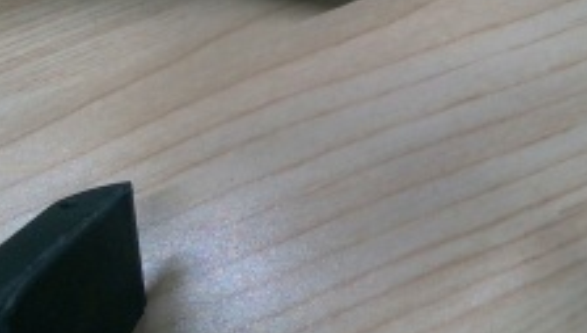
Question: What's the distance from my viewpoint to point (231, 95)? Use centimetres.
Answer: 12.7 centimetres

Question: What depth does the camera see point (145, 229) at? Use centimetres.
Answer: 11.2 centimetres

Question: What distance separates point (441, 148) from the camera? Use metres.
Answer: 0.118 metres

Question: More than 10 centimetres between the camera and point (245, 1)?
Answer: Yes

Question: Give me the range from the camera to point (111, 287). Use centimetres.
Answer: 8.0 centimetres

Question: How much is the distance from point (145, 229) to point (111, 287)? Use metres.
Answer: 0.032 metres

